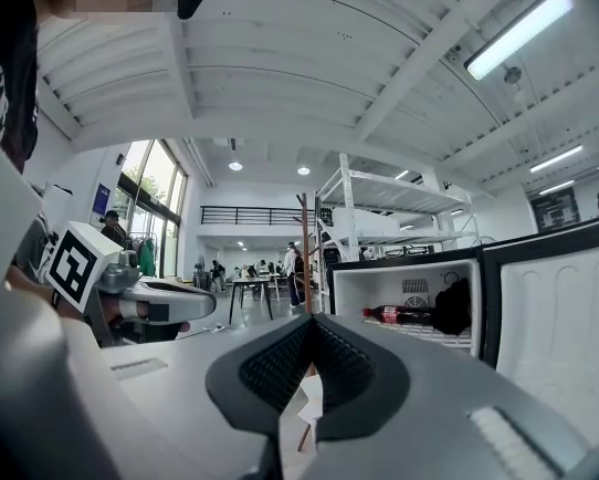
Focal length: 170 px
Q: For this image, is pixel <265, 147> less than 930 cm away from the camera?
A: yes
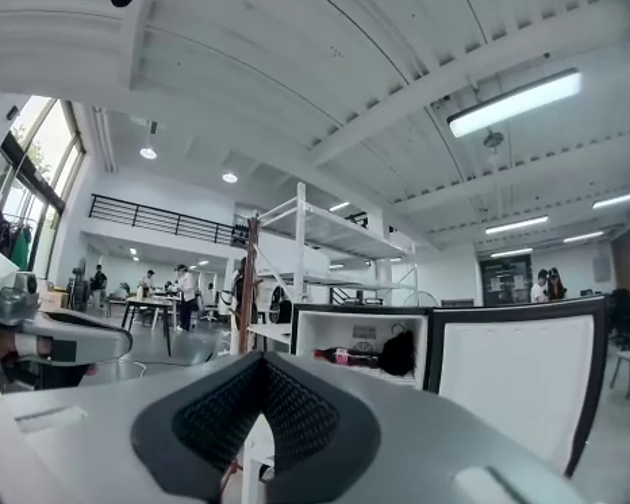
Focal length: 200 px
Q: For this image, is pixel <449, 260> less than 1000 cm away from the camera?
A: yes
